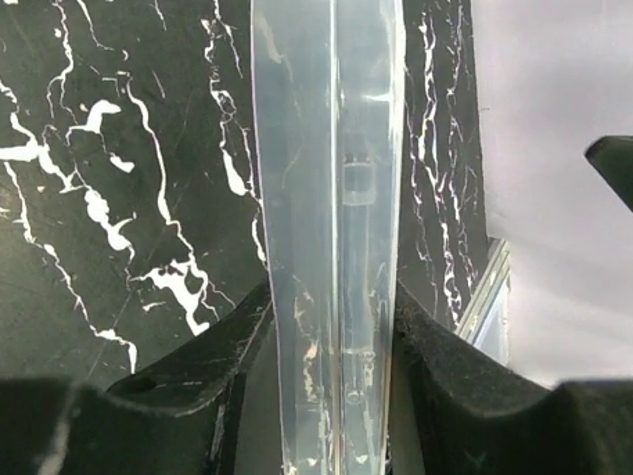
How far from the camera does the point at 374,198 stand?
9.4 cm

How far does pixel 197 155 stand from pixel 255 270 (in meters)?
0.07

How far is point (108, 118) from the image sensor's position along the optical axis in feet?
0.68

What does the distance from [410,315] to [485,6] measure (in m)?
0.49

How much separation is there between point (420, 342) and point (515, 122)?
0.56 metres

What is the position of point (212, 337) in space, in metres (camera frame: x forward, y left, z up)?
(0.098, 0.018, -0.018)

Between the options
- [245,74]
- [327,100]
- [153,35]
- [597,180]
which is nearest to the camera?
[327,100]

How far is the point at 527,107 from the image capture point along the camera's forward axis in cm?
57.4

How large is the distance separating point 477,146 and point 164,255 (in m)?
0.42

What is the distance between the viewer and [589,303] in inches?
27.83

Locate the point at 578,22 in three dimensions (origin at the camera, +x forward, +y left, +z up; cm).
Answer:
(50.0, -25.2, 20.6)

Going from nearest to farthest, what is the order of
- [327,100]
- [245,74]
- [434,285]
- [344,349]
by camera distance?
[327,100]
[344,349]
[245,74]
[434,285]

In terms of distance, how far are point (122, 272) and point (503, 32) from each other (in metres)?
0.47

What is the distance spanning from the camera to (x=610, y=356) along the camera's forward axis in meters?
0.74

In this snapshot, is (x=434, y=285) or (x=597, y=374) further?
(x=597, y=374)

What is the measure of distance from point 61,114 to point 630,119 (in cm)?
53.8

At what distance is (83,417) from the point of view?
1.45 inches

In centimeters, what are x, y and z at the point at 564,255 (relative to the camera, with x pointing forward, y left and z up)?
(67.7, -31.6, -2.3)

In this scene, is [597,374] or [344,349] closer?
[344,349]

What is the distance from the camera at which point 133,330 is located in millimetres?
232

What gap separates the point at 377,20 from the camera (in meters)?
0.09

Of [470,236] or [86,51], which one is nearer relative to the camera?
[86,51]

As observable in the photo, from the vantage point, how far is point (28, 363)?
0.20 metres
